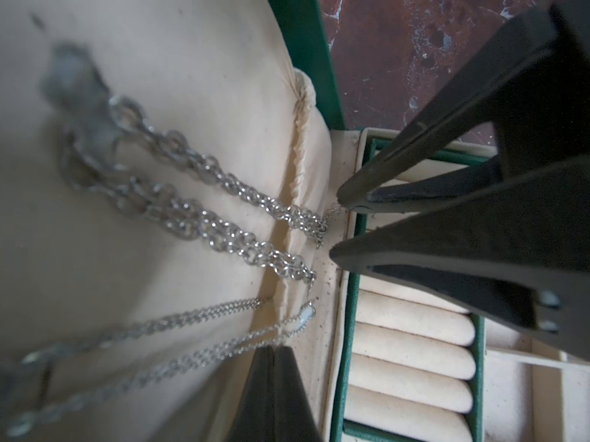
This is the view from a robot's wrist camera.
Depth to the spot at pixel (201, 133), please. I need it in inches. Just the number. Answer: 2.6
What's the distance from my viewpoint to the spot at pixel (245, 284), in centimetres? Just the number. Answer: 8.7
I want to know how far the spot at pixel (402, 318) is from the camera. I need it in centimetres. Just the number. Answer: 14.1
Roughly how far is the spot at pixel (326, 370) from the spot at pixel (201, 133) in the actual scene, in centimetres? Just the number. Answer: 12.3
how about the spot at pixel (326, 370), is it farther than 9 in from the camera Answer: no
